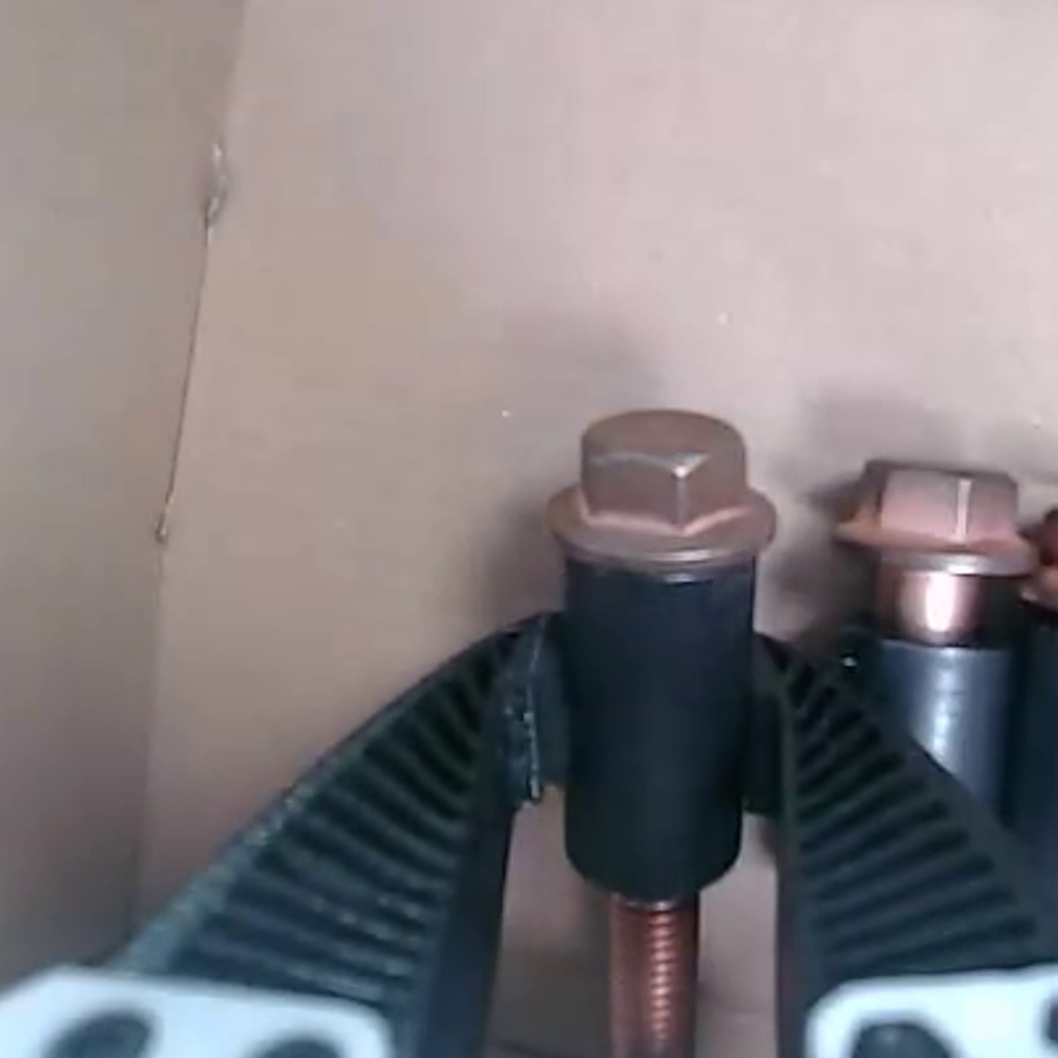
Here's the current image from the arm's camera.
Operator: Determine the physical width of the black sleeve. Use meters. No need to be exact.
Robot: 0.02 m or so.
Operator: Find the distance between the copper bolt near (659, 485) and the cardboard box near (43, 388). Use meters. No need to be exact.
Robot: I get 0.07 m.
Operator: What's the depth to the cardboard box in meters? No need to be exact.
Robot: That's 0.13 m.
